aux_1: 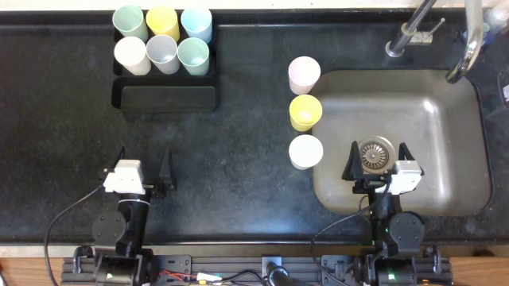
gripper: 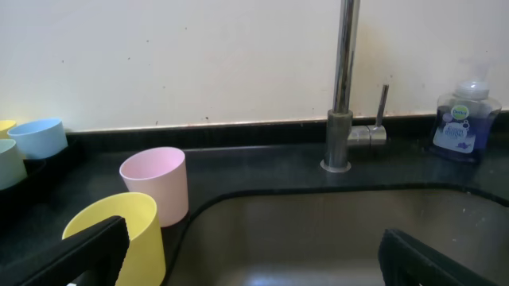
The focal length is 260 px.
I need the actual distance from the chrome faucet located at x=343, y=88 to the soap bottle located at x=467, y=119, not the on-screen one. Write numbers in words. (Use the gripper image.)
Eighteen centimetres
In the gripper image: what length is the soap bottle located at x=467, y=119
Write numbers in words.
Twelve centimetres
